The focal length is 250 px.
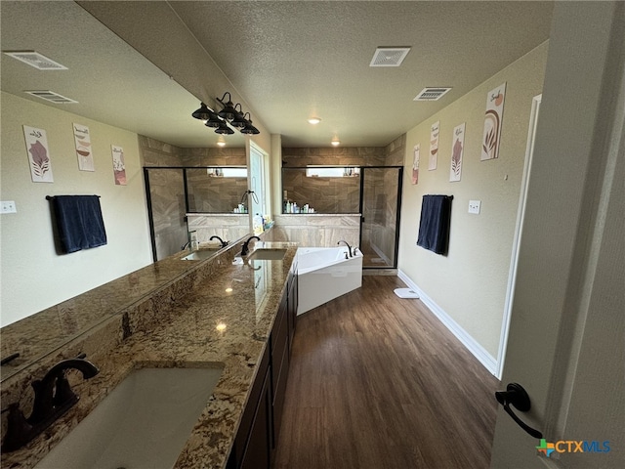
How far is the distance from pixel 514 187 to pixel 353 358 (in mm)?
1970

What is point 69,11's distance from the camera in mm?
905

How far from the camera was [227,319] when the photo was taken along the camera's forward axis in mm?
1245

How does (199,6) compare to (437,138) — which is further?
(437,138)

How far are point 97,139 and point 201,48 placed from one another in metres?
1.36

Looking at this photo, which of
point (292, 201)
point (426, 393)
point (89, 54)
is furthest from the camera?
point (292, 201)

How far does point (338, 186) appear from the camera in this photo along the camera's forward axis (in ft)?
20.1

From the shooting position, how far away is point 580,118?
48cm

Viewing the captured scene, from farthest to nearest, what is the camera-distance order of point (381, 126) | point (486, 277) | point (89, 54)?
point (381, 126) → point (486, 277) → point (89, 54)

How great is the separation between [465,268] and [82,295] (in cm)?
299

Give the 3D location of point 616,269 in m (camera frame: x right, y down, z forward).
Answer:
(0.51, 0.06, 0.42)

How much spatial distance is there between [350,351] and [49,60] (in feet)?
8.71

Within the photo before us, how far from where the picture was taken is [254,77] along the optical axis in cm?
232

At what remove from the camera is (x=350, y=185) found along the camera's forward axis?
6121 millimetres

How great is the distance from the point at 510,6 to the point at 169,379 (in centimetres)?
247

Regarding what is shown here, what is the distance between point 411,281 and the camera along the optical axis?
411 centimetres

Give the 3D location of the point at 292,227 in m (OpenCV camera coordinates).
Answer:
(-0.39, -0.14, 4.89)

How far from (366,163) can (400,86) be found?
143 inches

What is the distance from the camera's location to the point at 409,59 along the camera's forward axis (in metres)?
1.95

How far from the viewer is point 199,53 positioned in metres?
1.83

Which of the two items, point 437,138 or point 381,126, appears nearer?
point 437,138

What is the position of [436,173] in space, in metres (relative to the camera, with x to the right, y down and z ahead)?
(1.63, -0.80, 3.31)

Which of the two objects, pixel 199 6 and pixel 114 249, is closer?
pixel 114 249
